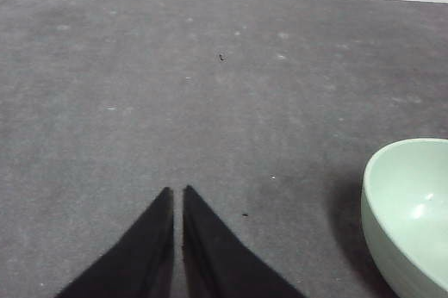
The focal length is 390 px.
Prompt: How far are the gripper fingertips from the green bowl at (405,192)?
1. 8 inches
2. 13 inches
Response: 1.

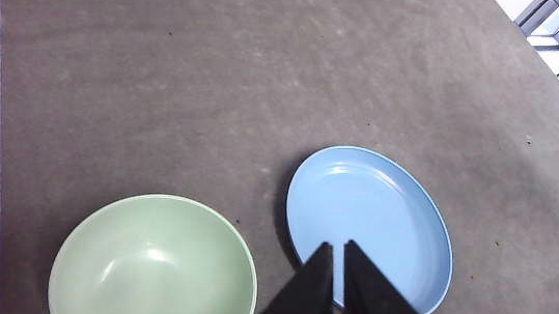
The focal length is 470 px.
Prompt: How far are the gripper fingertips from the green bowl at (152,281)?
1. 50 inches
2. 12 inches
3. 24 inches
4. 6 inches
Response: 2.

